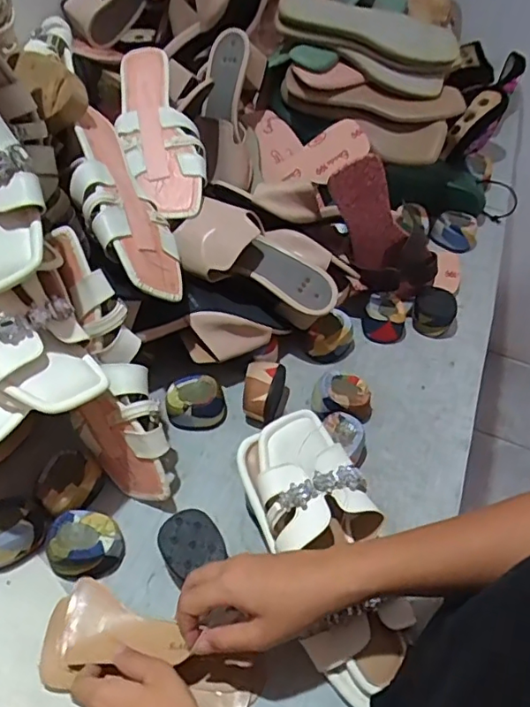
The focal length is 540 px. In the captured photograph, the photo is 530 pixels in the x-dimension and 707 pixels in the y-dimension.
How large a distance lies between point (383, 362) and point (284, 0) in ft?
1.465

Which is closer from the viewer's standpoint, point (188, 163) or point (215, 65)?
point (188, 163)

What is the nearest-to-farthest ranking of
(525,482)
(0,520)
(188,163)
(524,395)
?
(0,520) → (188,163) → (525,482) → (524,395)

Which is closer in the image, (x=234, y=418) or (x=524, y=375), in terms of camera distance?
(x=234, y=418)

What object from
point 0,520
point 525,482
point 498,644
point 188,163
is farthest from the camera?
point 525,482

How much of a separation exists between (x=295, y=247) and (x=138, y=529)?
33.6 cm

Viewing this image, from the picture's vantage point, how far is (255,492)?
0.484 metres

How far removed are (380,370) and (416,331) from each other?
79 mm

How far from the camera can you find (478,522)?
1.259 feet

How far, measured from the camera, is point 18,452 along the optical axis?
1.749ft

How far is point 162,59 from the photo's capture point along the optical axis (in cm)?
61.9

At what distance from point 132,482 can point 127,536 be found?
0.161ft

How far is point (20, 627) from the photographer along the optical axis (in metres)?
0.440

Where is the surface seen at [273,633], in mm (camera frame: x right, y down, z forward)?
(6, 189, 366)

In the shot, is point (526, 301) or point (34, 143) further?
point (526, 301)

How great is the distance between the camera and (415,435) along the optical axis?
580 mm

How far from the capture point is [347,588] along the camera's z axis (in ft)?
1.198

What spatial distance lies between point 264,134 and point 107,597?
1.876 feet

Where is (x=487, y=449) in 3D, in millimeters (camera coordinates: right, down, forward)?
(604, 261, 1471)

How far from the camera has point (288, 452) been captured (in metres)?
0.486

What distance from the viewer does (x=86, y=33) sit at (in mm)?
715

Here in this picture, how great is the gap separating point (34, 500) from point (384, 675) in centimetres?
32.8

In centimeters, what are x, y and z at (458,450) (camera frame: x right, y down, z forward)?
(20.7, 10.4, 58.1)
